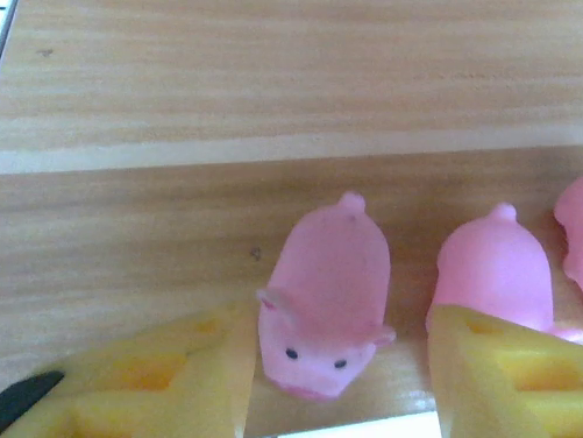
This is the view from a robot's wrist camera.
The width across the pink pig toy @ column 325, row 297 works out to 30 mm.
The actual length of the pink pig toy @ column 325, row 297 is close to 46 mm.
